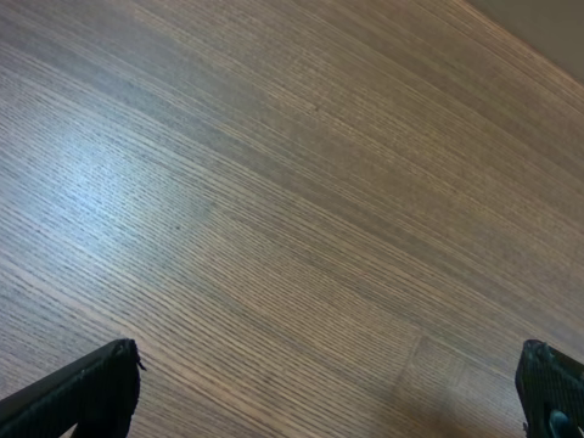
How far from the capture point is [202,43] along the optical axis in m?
0.292

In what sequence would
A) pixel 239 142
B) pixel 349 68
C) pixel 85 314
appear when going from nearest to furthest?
1. pixel 85 314
2. pixel 239 142
3. pixel 349 68

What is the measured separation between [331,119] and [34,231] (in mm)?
201

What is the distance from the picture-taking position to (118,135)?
0.265m

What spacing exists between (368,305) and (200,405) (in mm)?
118

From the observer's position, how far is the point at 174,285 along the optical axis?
24.6cm

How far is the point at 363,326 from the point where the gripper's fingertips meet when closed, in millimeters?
170

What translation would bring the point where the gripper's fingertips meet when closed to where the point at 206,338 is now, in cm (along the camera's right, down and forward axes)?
(-5.9, 3.7, 14.6)

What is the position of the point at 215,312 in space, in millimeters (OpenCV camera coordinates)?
(-45, 57, 245)

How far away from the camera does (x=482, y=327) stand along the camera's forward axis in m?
0.269

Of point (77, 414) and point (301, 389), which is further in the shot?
point (301, 389)

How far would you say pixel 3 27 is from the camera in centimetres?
27.2

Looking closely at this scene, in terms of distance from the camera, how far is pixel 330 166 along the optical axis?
0.926 feet

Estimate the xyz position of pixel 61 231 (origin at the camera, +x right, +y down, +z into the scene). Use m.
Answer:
(-0.134, 0.008, 0.244)

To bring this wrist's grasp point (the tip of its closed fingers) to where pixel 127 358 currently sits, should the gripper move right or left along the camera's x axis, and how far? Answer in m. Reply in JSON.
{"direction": "left", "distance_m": 0.046}

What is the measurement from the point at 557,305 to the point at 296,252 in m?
0.206

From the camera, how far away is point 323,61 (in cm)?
30.4

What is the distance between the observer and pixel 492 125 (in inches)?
12.40

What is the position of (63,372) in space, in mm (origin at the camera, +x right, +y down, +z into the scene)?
(-43, 29, 79)

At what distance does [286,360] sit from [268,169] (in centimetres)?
12.5

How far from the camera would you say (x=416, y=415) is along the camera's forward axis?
0.247m

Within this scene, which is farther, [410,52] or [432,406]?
[410,52]

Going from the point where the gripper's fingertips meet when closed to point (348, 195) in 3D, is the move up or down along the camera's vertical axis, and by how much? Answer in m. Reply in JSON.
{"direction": "up", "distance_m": 0.051}

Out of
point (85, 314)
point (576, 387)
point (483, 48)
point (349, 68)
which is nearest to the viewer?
point (576, 387)

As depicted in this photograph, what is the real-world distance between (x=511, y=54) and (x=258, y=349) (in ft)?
1.084

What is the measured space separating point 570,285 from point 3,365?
0.377 m

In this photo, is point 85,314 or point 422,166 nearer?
point 85,314
